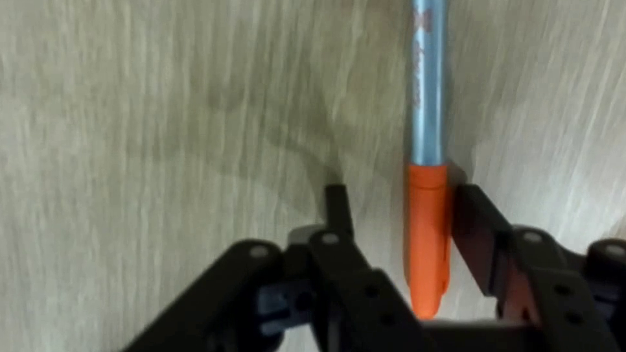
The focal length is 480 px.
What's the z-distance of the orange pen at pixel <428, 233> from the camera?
16 centimetres

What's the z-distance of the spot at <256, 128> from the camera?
15 centimetres

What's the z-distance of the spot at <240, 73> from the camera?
15 centimetres

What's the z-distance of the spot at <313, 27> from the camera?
14 centimetres

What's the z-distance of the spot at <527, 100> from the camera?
15 centimetres

